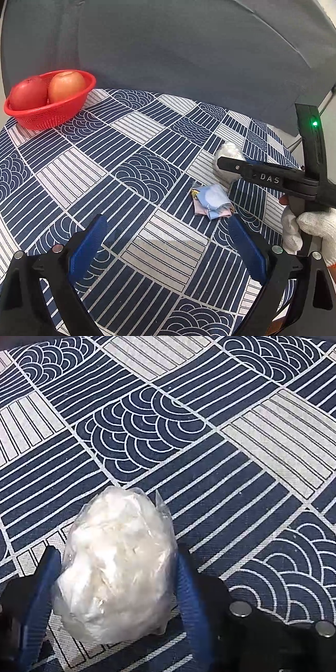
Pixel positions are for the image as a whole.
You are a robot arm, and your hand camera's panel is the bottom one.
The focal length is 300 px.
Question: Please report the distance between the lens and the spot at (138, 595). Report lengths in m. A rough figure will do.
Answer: about 0.10 m

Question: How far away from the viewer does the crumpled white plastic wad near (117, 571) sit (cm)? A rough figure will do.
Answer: about 10 cm

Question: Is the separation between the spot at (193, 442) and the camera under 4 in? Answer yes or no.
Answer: no

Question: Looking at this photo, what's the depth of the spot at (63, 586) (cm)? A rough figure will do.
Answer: about 10 cm

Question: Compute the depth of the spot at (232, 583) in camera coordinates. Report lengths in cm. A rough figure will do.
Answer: about 14 cm

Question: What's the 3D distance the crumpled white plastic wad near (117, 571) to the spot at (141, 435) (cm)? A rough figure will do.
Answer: about 12 cm

